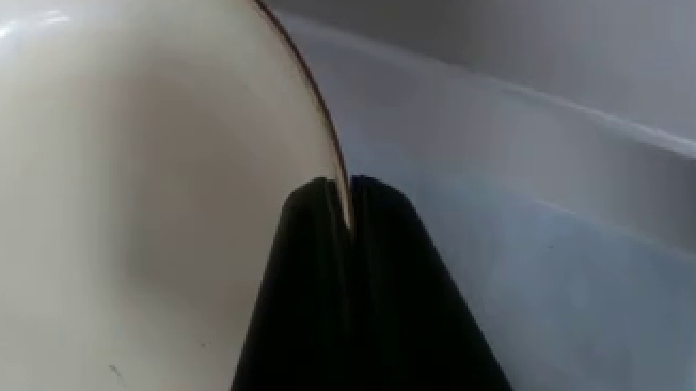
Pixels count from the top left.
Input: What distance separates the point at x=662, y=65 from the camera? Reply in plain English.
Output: Roughly 10.5 inches.
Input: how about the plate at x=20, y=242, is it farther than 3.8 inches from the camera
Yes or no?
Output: yes
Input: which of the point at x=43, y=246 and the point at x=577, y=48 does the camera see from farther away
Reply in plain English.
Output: The point at x=577, y=48 is the more distant one.
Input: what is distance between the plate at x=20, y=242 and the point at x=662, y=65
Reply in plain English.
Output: They're about 9.0 inches apart.
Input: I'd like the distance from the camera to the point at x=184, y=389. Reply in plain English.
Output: About 6.4 inches.
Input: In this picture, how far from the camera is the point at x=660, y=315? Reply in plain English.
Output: That's 23.6 inches.
